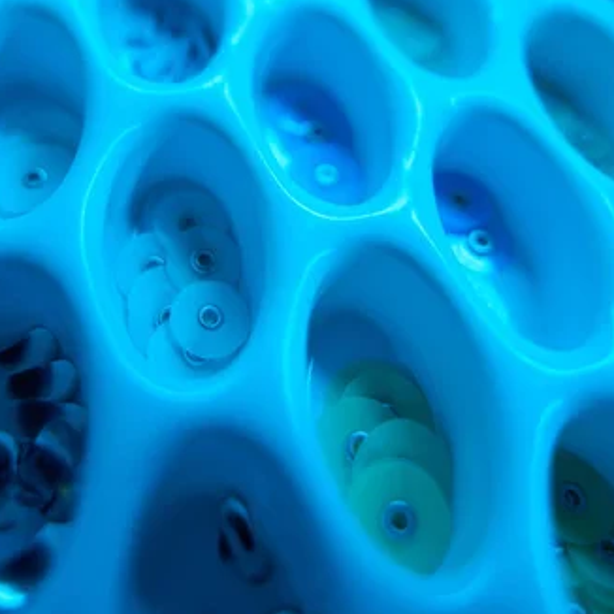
Judging from the image, the yellow disc seen at (403,513) is about 12 mm long.
The physical length of the stack of discs seen at (390,462) comes to roughly 24 mm.
Relative to the camera, the yellow disc seen at (403,513) sits at a depth of 139 mm.
To grasp the stack of discs seen at (390,462), the gripper must open about 12 mm.
Straight-line distance, the yellow disc seen at (403,513) to the stack of discs seen at (390,462): 5 mm.
